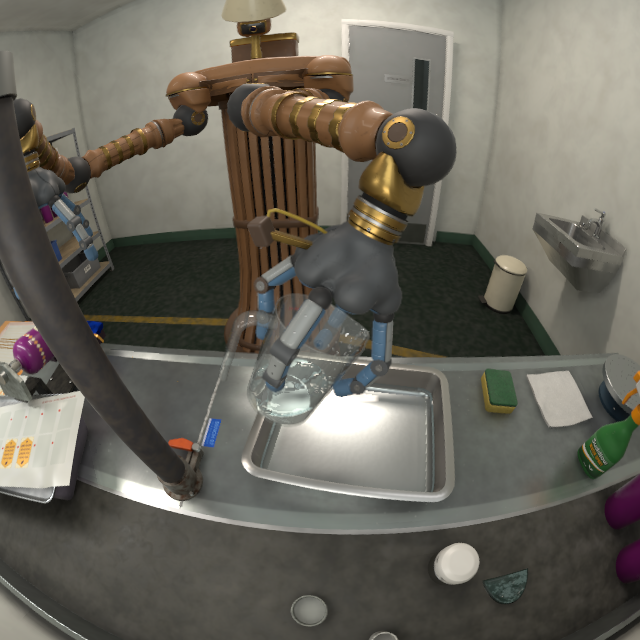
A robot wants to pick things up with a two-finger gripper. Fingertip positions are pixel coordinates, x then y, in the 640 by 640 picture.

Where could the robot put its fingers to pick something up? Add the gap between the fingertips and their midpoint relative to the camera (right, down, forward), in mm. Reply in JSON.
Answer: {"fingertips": [[479, 396], [515, 412]], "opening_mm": 88, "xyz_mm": [365, 174, 546]}

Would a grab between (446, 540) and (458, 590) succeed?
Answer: Yes

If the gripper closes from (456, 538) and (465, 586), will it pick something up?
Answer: Yes

